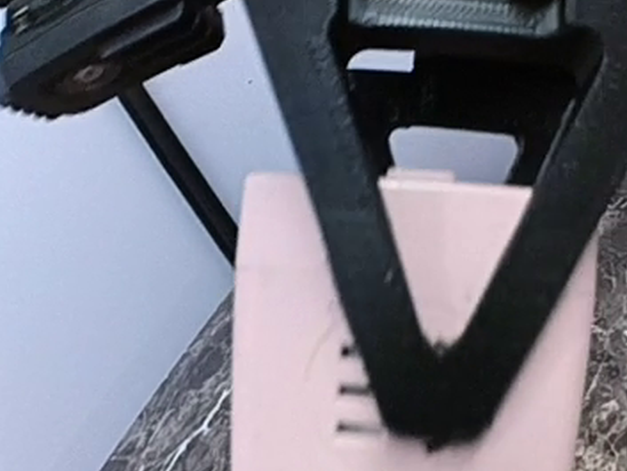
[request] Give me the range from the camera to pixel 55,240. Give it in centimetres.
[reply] 69.0 centimetres
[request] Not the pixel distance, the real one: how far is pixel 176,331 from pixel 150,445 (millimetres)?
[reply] 220 millimetres
